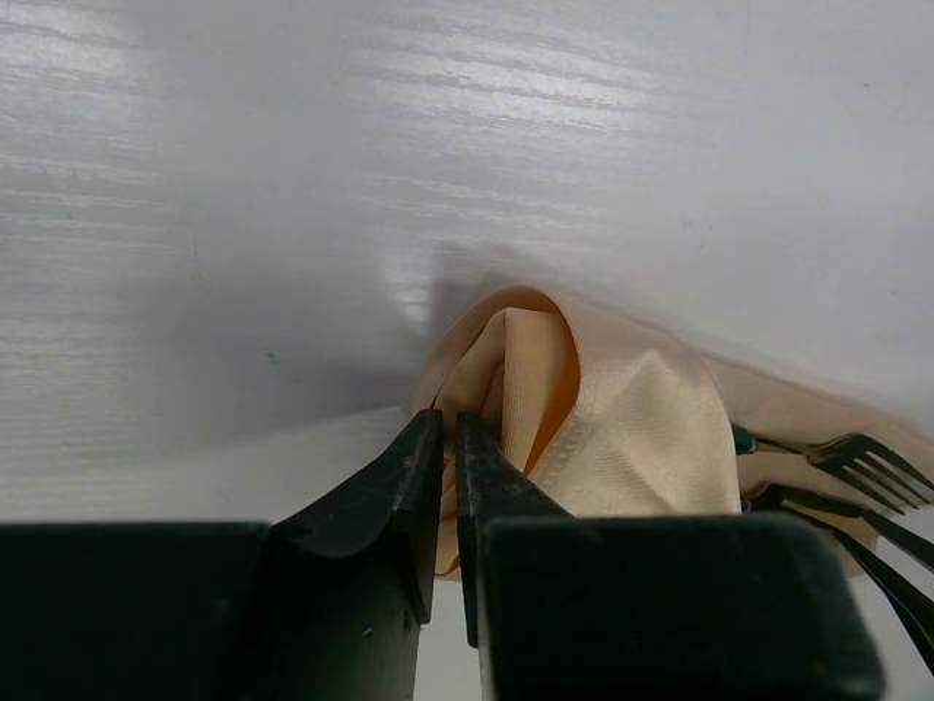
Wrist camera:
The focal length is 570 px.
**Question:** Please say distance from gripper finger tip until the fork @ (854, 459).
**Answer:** 17.4cm

